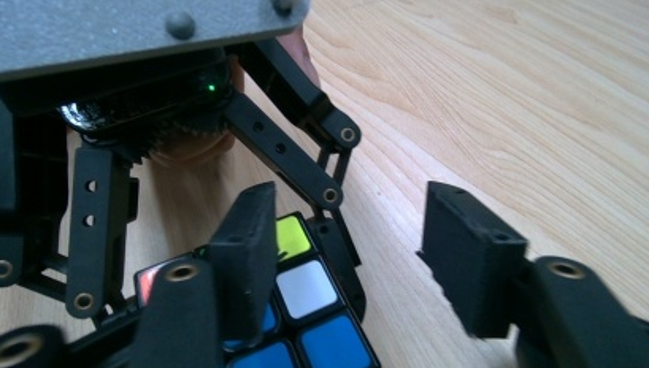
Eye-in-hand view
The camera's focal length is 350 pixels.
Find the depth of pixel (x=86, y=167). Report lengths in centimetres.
Its depth is about 8 cm.

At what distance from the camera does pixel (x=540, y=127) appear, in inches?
Around 9 in.

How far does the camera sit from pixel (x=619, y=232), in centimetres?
18 cm from the camera.

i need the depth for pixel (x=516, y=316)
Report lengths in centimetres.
About 8 cm from the camera.

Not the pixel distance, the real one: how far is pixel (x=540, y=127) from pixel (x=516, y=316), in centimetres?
It's about 19 cm.

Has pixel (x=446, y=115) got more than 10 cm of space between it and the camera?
Yes

